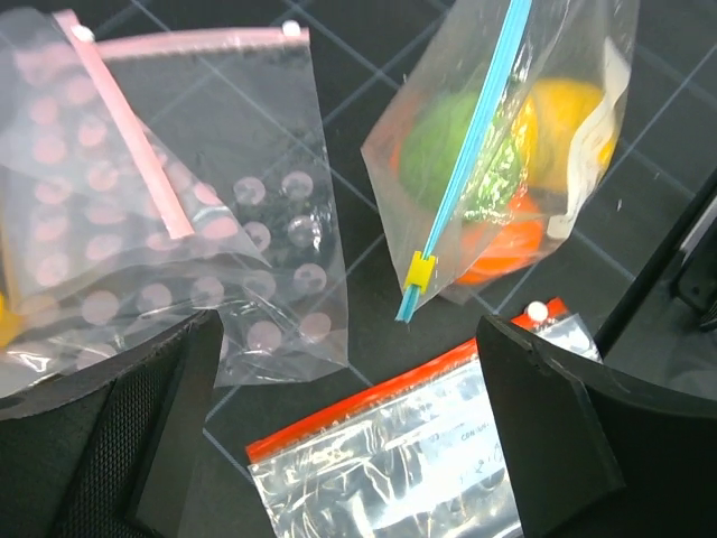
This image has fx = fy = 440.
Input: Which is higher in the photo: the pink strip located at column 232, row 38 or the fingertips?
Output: the pink strip located at column 232, row 38
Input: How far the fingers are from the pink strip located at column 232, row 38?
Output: 36.3cm
